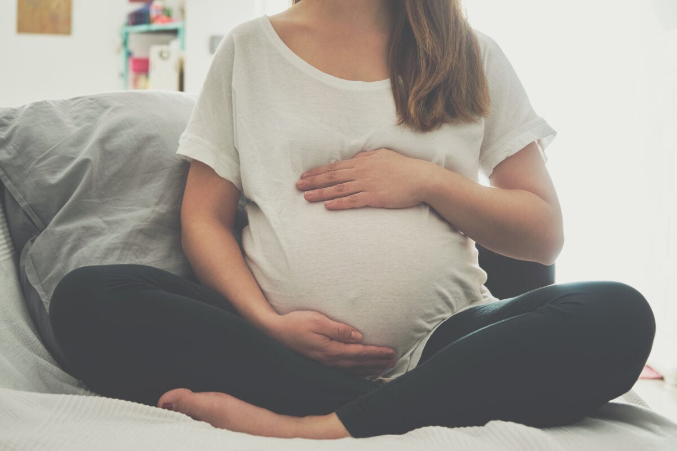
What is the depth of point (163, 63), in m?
3.021
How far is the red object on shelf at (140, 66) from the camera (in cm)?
336.1
